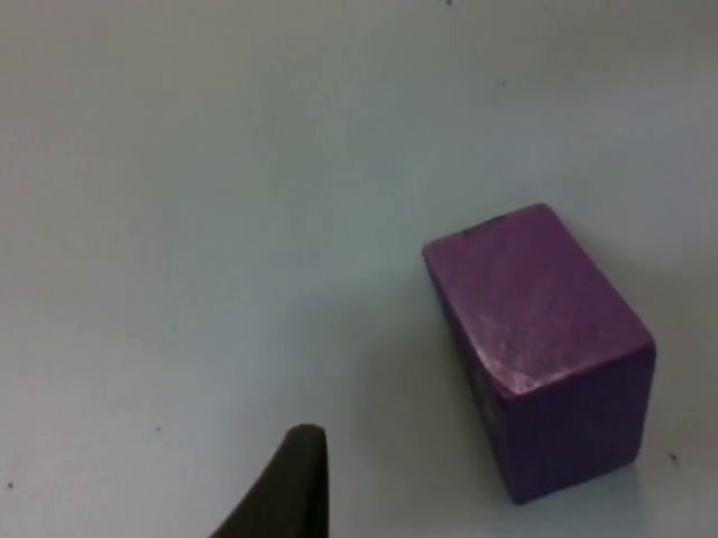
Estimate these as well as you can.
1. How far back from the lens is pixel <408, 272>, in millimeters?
148
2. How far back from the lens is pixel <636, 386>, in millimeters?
125
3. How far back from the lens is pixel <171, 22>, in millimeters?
144
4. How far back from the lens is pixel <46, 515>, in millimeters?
144
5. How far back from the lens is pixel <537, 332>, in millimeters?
126
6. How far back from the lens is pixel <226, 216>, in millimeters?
145
